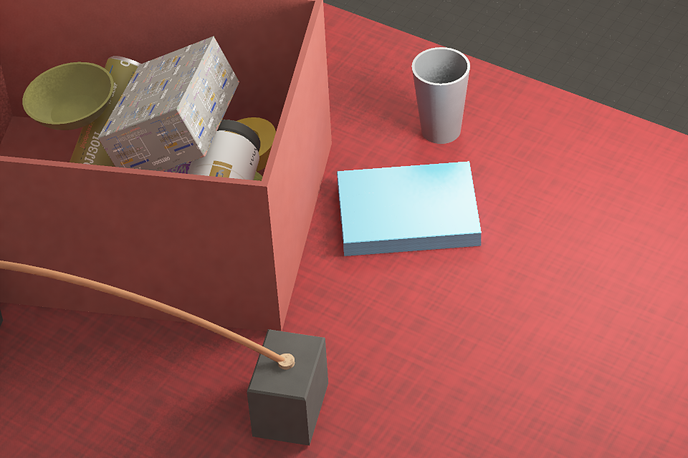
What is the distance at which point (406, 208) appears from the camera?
2.02 m

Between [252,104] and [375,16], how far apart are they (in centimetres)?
142.8

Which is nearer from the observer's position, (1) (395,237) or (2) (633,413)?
(2) (633,413)

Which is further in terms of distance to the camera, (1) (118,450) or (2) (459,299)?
(2) (459,299)

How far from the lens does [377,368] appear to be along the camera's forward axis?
189.3cm

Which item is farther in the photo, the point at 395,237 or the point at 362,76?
the point at 362,76

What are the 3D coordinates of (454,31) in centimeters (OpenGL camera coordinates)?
(21.2, 37.9, -345.3)

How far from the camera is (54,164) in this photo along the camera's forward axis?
180.8 centimetres

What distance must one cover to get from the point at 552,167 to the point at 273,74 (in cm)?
34.1

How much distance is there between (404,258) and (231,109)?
0.943 ft

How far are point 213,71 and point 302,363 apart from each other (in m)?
0.34

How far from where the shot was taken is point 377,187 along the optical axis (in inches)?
80.72

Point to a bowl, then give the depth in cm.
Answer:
(69, 95), 199.7 cm

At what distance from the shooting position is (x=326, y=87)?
81.05 inches

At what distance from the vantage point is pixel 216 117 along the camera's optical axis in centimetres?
189.4

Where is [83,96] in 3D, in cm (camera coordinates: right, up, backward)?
(-28.8, 14.6, -199.3)

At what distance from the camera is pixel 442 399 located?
1861 mm

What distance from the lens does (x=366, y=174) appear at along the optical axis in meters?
2.07
